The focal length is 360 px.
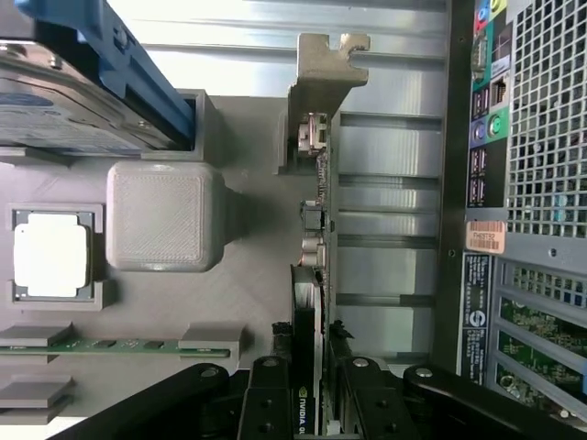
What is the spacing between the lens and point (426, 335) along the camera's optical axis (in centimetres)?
24.3

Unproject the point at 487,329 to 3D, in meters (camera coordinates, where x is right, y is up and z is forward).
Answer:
(0.124, -0.067, 0.228)

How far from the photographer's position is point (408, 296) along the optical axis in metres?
0.243

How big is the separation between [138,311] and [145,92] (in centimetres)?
15.2

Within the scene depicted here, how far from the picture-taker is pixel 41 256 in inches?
8.37

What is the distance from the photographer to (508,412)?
0.267 ft

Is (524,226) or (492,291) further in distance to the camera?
(492,291)

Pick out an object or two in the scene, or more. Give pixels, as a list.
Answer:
- gpu (313, 228)

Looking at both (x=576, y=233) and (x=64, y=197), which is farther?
(x=64, y=197)

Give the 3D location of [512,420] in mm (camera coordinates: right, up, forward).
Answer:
(48, -43, 78)

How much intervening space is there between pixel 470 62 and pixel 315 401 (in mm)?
211

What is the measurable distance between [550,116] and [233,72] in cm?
17.9

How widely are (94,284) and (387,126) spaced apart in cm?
21.1

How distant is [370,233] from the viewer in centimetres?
24.2

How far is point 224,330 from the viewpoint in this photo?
23.0cm

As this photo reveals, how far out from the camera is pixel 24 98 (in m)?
0.113

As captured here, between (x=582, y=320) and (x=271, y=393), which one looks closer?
(x=271, y=393)

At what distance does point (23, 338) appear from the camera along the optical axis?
207mm
